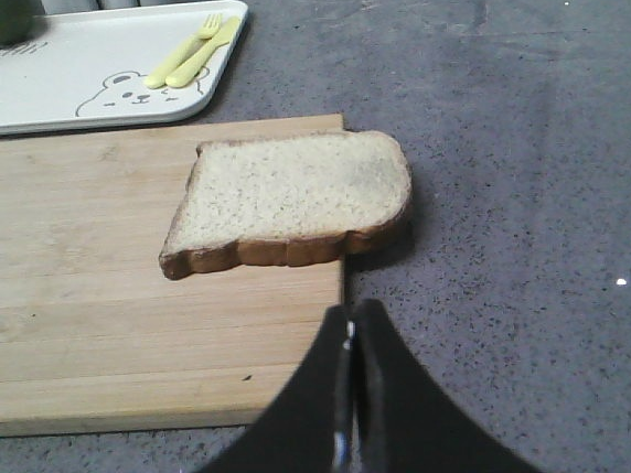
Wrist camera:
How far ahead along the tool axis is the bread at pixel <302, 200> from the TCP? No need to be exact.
19 cm.
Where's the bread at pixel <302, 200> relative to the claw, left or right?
Left.
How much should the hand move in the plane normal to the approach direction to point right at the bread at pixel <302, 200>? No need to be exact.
Left: 3 cm; down: 4 cm.
